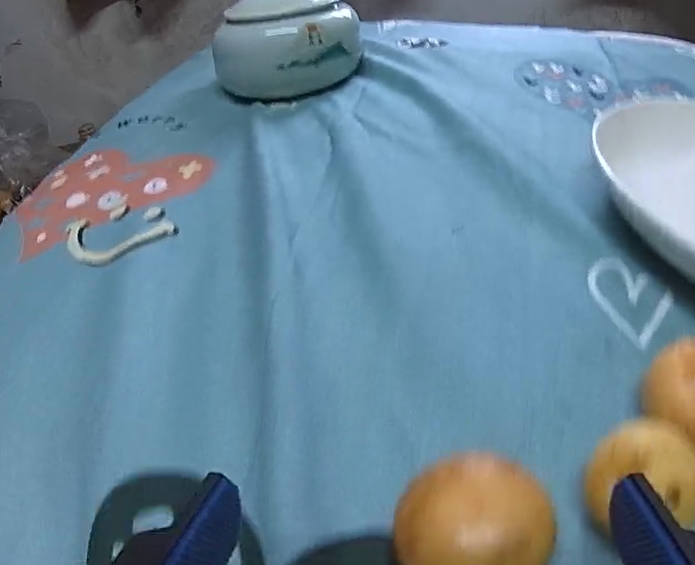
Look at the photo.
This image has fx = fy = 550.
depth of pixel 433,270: 9.9 inches
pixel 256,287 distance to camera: 9.9 inches
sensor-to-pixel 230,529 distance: 4.1 inches
